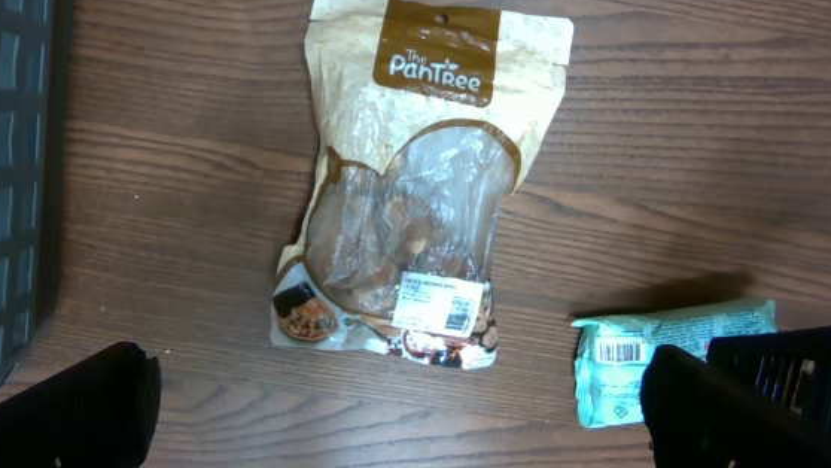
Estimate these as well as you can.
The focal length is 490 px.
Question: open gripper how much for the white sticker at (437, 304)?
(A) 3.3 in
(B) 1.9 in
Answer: B

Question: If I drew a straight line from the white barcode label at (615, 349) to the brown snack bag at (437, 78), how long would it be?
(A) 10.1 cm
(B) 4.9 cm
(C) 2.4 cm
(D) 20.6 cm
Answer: D

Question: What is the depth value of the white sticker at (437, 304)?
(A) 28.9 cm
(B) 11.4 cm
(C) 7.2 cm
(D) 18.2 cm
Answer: A

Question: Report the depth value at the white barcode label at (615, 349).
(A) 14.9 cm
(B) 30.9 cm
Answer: B

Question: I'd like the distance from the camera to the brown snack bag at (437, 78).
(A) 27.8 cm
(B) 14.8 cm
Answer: A

